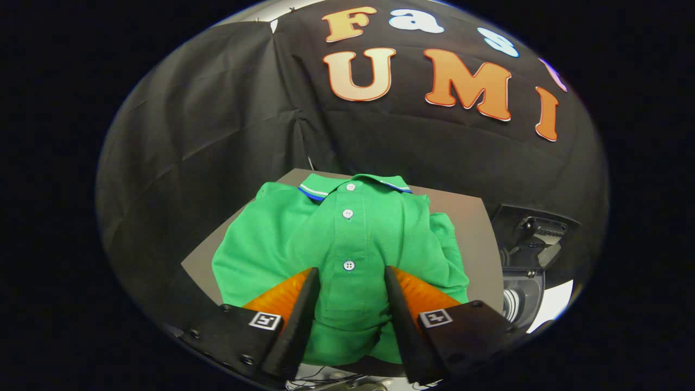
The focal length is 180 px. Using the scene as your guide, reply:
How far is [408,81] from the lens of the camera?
0.555 metres

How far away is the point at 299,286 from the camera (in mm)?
109

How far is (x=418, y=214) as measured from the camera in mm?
163

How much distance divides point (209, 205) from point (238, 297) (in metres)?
0.785

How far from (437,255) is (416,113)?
74.5 centimetres

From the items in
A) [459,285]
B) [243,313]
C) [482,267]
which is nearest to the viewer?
[243,313]

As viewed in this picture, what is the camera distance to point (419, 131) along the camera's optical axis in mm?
702

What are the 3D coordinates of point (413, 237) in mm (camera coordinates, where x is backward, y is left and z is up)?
(-148, -54, -35)

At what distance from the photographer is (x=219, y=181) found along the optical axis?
652 millimetres

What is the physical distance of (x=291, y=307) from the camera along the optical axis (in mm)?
83

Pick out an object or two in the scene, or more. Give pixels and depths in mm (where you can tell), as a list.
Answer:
- washing machine (523, 271)
- grey table (472, 228): 206 mm
- folded green polo shirt (347, 238)

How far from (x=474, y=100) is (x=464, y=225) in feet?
2.215

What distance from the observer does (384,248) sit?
0.466 ft

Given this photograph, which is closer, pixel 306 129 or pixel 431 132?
pixel 431 132

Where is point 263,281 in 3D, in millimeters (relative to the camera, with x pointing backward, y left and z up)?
(-121, 73, -75)

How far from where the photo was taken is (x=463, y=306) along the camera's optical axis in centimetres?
6.4

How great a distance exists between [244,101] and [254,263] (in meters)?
0.886

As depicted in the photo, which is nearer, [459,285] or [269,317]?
[269,317]
